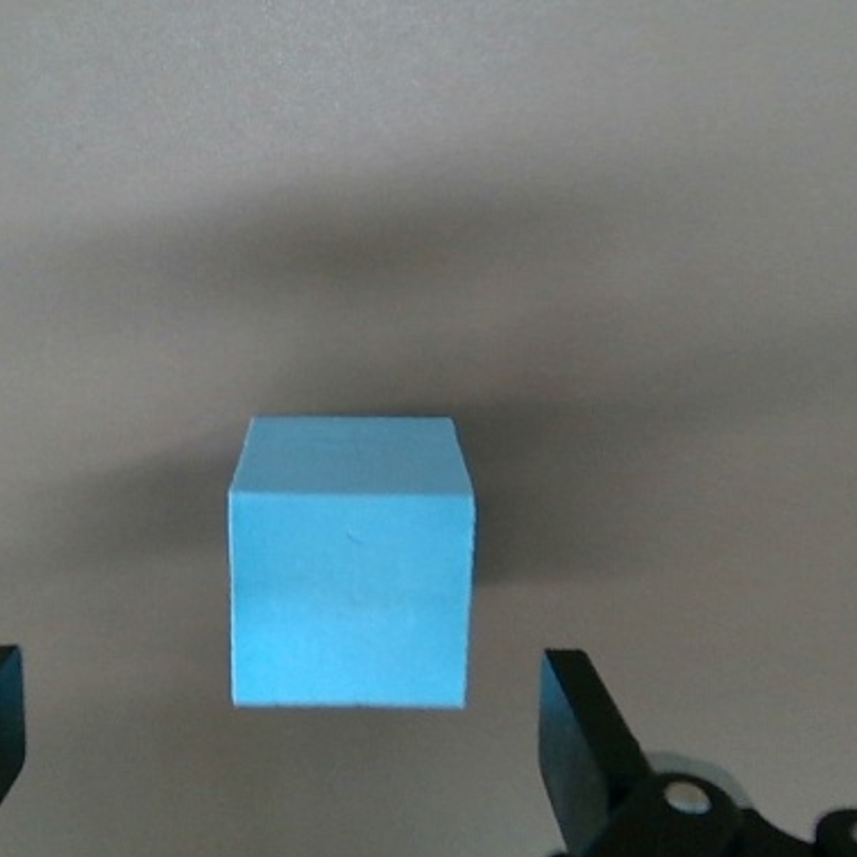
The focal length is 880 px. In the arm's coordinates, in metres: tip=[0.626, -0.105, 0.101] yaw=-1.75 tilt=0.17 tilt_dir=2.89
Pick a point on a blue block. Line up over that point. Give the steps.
Blue block: at (354, 563)
Going straight down, the gripper lands at: (295, 572)
Error right in the image ≈ 0.014 m
Error up in the image ≈ 0.002 m
Image right, in the arm's axes = (cos(yaw), sin(yaw)) = (cos(-1.75), sin(-1.75)) = (-0.178, -0.984)
Image up, in the arm's axes = (-sin(yaw), cos(yaw)) = (0.984, -0.178)
Move = error right × image right + error up × image up = 0.014 × (-0.178, -0.984) + 0.002 × (0.984, -0.178) = (-0.001, -0.014) m
Goal = tip + move = (0.626, -0.105) + (-0.001, -0.014) = (0.625, -0.119) m
Length of the move = √((-0.001)² + (-0.014)²) = 0.014 m
Lined up before the move (within 0.02 m)? 0.014 < 0.02, so yes
